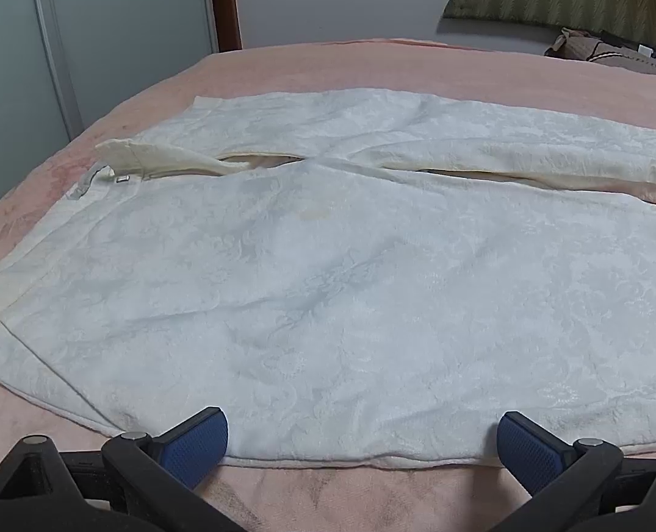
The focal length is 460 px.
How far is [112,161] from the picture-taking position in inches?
12.97

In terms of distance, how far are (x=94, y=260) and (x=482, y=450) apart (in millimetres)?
219

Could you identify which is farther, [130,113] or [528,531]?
[130,113]

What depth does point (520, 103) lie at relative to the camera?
47.0 centimetres

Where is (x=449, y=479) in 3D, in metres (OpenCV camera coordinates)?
(0.040, 0.071, 0.135)

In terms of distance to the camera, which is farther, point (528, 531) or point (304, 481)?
point (304, 481)

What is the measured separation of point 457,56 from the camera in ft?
2.095

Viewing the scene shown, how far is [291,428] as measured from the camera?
0.148m

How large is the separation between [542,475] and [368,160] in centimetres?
22.6

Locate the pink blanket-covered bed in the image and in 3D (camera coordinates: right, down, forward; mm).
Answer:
[349, 489], at (6, 73, 136)

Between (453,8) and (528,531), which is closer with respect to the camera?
(528,531)

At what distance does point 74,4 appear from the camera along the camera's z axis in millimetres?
760

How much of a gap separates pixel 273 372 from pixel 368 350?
0.037 metres

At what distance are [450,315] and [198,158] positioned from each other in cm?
21.9

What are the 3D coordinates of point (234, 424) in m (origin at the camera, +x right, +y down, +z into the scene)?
(-0.034, 0.055, 0.150)

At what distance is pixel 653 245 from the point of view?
0.739ft

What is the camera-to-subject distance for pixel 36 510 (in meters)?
0.057

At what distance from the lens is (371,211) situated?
0.831 feet
